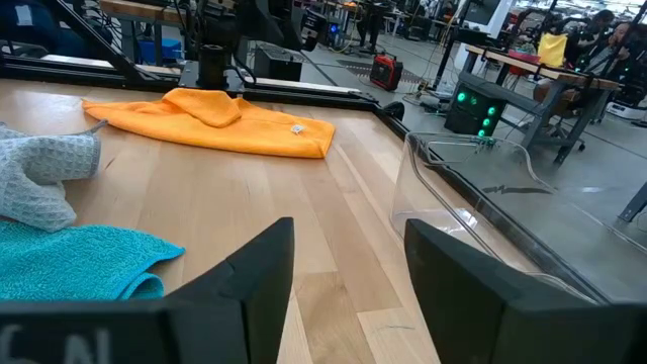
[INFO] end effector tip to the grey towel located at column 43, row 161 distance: 305 millimeters
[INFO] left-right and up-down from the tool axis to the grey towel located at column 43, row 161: 250 millimeters to the left, 25 millimeters down
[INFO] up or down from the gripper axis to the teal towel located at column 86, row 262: down
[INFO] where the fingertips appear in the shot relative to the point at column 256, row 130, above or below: below
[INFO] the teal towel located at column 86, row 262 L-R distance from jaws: 196 millimeters to the left
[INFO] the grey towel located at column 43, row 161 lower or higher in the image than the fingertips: higher
